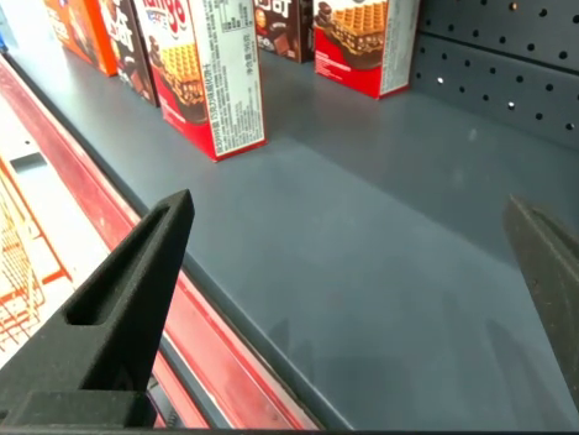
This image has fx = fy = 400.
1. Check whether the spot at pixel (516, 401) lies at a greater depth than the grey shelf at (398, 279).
no
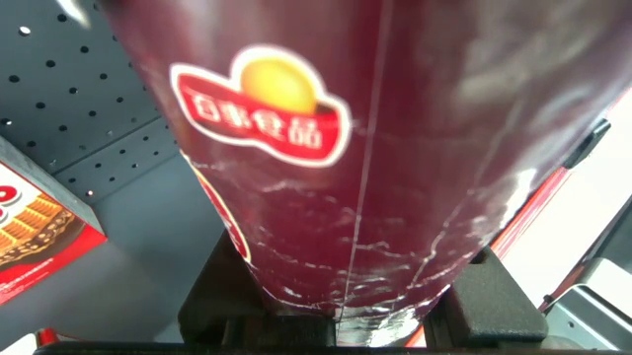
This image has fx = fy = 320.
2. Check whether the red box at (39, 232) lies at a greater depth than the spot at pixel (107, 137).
no
